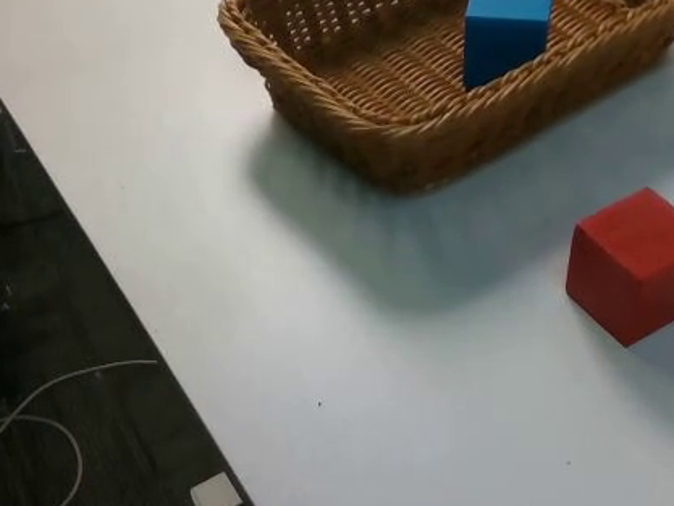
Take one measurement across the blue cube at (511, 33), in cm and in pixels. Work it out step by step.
Actual span: about 4.9 cm
Edge pixels: (466, 30), (547, 36)
Span in the image = sqrt((547 - 466)^2 + (36 - 30)^2) = 81 px
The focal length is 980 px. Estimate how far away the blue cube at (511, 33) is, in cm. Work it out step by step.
Depth = focal length * actual span / span in the image = 980 * 4.9 / 81 = 59.3 cm
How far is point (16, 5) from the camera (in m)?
0.759
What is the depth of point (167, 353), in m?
0.511
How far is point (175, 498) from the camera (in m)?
1.304
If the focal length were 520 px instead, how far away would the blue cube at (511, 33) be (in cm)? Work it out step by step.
Depth = focal length * actual span / span in the image = 520 * 4.9 / 81 = 31.5 cm
